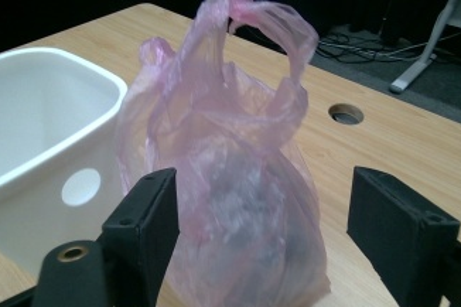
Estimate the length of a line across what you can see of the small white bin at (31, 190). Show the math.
True size ≈ 16.2 cm
Opposite edges: (33, 48), (33, 273)
Size in pixels = 273 - 48 = 225 px
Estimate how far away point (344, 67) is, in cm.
173.2
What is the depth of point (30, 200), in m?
0.16
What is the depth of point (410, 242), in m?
0.07
